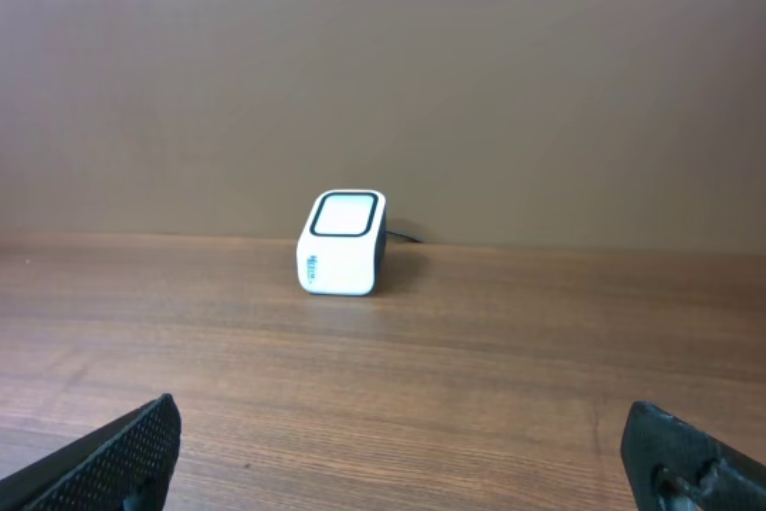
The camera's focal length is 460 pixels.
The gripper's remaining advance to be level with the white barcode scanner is 0.413 meters.
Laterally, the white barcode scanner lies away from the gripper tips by 0.068 meters to the left.
